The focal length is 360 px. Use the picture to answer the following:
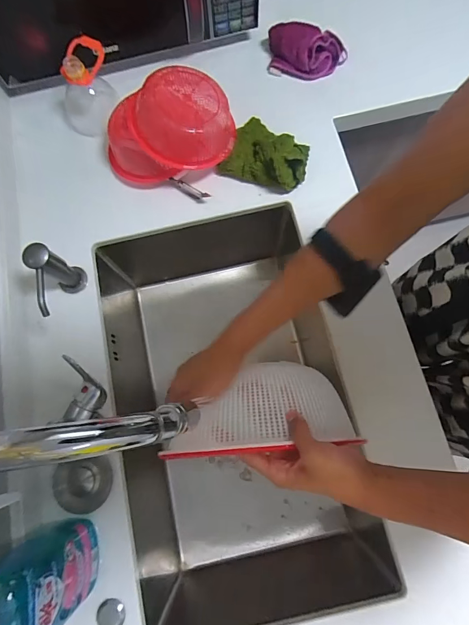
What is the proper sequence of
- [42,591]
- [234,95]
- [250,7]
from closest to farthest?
[42,591]
[250,7]
[234,95]

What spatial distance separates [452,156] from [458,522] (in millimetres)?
304

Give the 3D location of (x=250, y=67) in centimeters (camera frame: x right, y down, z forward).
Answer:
(3.2, -48.3, 70.5)

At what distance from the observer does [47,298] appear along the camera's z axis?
1.907ft

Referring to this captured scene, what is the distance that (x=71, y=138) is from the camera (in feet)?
2.19

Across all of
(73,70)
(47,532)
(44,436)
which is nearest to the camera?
(44,436)

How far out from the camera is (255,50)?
707 millimetres

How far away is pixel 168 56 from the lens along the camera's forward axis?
683mm

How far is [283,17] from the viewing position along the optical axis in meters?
0.79

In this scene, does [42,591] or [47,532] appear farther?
[47,532]

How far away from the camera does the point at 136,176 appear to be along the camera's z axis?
614 millimetres

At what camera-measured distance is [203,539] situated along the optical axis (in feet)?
2.18

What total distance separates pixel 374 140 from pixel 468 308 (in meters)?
0.48

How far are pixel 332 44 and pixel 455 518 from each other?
2.464 feet

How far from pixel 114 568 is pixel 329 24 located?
45.99 inches

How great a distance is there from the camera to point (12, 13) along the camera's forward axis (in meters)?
0.58

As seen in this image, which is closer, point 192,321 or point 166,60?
point 166,60

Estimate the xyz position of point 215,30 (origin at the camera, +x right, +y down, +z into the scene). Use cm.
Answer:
(-3.6, -52.0, 66.1)

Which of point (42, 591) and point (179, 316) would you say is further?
point (179, 316)

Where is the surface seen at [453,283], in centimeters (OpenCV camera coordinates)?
(31.1, -4.1, 50.8)

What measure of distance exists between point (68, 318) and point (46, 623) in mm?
391

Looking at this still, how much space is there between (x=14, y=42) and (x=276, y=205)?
0.52 m

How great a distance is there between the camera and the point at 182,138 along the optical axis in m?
0.54
